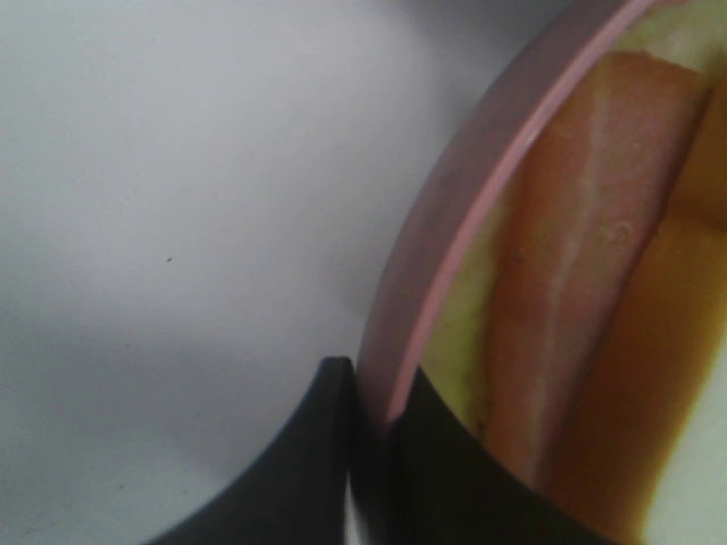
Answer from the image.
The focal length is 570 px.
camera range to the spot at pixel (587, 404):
0.130 m
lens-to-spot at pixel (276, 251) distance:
0.237 m
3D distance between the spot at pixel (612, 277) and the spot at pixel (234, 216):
0.145 m
